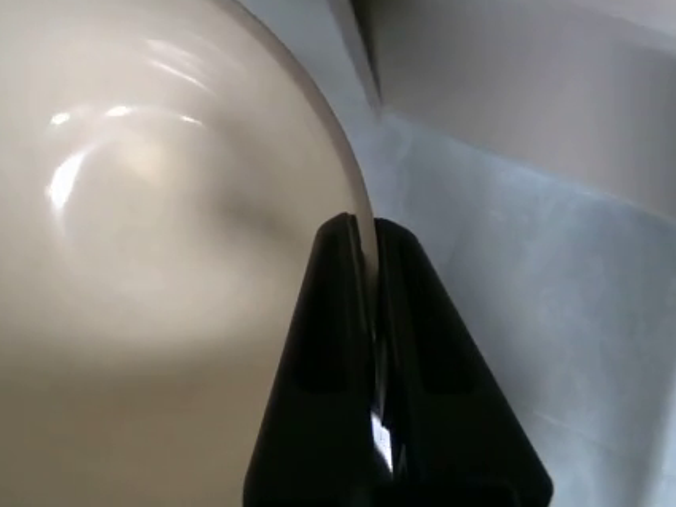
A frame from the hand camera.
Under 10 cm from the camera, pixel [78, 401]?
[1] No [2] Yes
[1] No

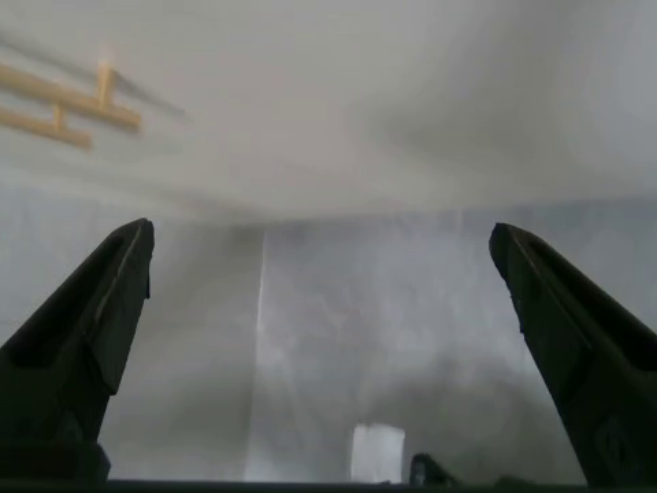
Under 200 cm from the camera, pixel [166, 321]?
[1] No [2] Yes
[2] Yes

